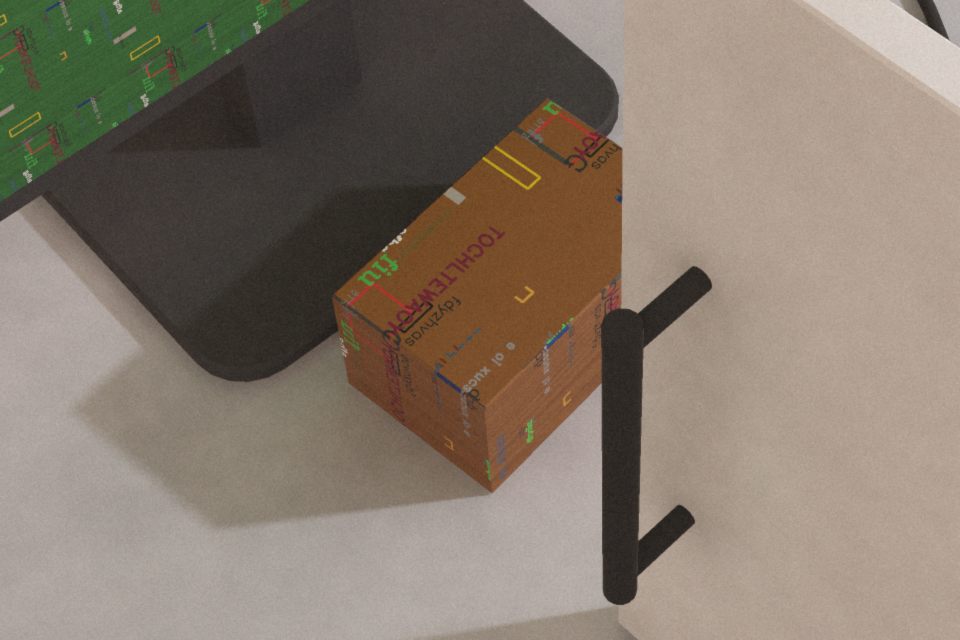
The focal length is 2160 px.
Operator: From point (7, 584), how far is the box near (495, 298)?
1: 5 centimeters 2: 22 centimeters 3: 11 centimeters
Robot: 2
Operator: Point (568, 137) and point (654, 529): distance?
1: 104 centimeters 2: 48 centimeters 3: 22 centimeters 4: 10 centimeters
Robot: 3
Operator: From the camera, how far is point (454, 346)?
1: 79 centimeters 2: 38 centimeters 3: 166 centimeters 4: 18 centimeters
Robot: 1
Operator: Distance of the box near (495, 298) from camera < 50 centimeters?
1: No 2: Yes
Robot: 1
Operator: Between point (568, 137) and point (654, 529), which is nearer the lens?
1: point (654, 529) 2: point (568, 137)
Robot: 1
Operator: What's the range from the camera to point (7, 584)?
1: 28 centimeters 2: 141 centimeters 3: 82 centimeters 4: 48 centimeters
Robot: 3
